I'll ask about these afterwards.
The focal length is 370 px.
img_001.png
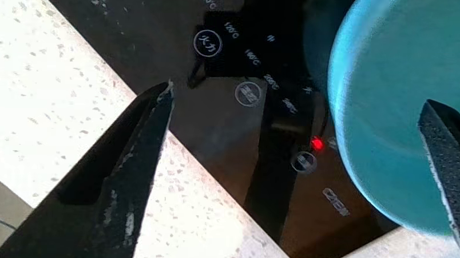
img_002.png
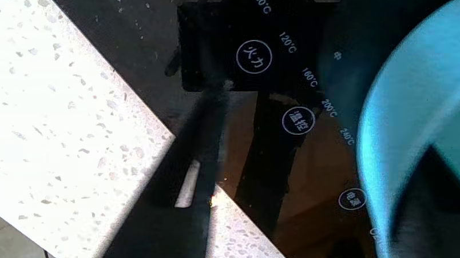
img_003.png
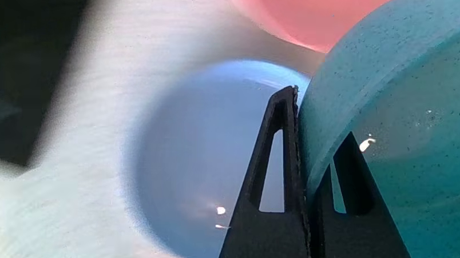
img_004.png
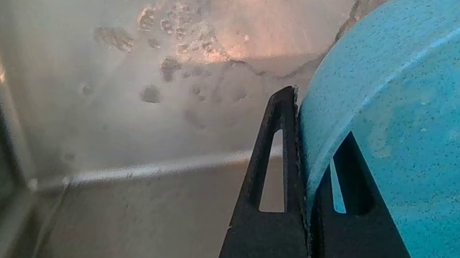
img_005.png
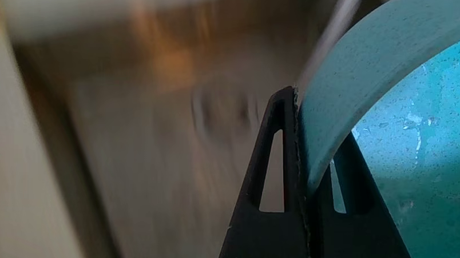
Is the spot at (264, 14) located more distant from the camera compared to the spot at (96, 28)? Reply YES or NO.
YES
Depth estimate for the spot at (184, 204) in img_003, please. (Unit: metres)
0.330
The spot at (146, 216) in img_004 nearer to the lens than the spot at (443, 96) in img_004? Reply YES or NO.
NO
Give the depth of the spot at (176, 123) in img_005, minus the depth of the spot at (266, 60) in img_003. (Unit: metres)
0.301
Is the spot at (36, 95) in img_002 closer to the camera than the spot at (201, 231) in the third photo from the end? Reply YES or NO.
YES
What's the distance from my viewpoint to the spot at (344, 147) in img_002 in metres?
0.145
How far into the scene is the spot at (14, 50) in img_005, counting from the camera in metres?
0.392
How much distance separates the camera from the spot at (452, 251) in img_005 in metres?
0.137
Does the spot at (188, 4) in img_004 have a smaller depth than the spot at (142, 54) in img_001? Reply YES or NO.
NO
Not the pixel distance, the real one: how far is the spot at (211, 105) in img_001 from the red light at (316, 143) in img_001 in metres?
0.057
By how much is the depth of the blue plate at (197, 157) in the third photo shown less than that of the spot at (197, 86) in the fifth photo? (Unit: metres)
0.321
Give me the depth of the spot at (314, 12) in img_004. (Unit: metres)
0.380
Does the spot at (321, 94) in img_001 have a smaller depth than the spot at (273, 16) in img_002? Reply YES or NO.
NO
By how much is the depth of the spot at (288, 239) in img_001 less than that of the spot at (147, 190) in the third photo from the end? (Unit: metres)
0.087
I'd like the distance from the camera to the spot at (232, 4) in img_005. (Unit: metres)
0.555
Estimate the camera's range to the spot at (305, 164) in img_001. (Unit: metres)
0.193
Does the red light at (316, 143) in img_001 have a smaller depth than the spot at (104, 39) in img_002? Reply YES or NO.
NO
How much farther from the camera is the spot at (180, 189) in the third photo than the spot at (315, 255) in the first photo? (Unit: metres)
0.103
